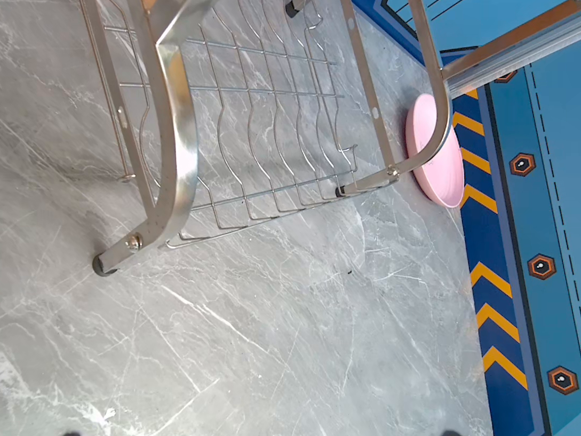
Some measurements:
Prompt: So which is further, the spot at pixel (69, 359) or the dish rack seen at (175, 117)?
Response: The spot at pixel (69, 359) is deeper.

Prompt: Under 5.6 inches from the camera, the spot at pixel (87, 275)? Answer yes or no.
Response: No

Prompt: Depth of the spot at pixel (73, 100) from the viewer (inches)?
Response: I'd say 10.3 inches.

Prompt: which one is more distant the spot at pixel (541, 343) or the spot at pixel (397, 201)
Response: The spot at pixel (541, 343) is the farther one.

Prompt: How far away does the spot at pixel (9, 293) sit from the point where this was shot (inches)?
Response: 8.1 inches or so.

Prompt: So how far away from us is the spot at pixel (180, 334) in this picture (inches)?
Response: I'd estimate 11.0 inches.

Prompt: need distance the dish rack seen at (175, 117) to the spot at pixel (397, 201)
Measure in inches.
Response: I'd say 19.3 inches.

